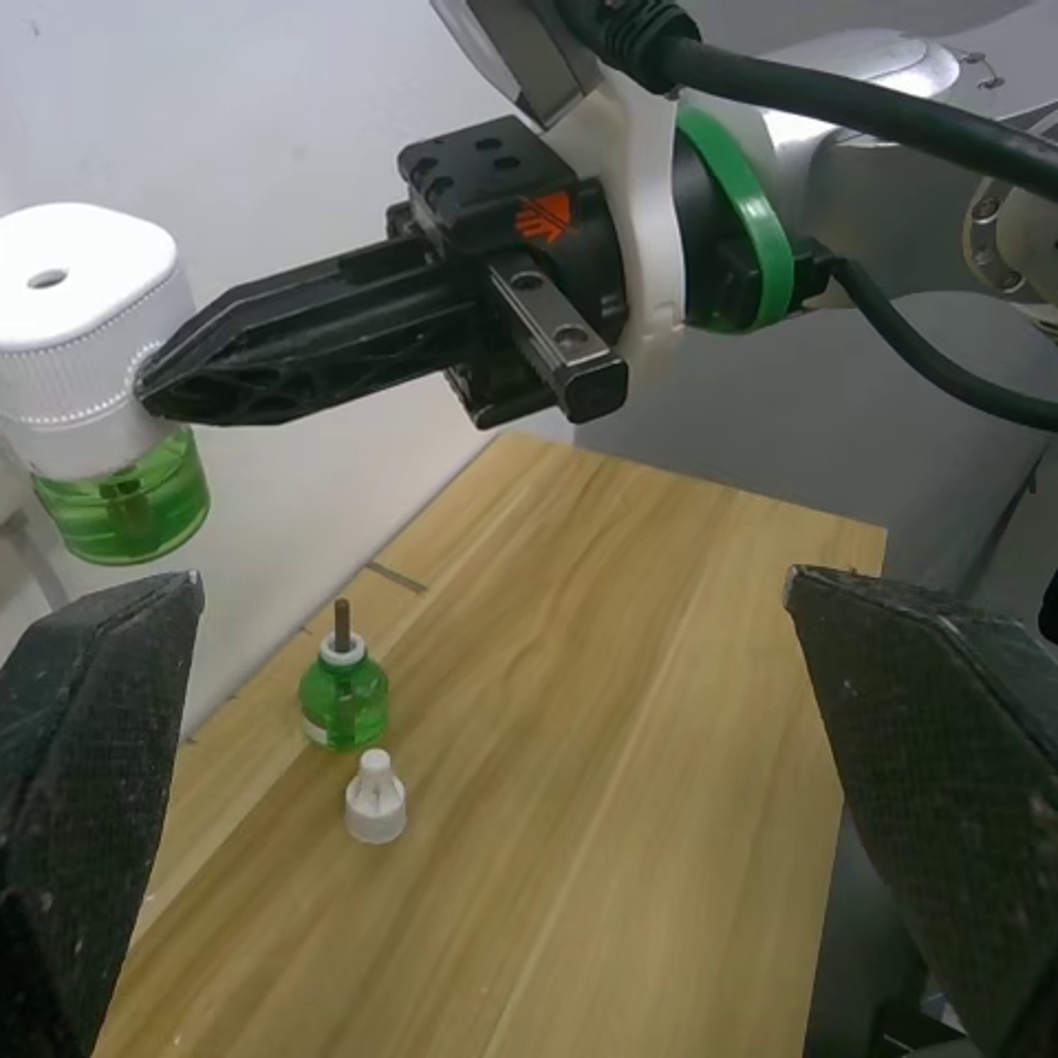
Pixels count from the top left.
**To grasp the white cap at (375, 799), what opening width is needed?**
Maybe 2.7 cm.

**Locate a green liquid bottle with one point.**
(122, 490)

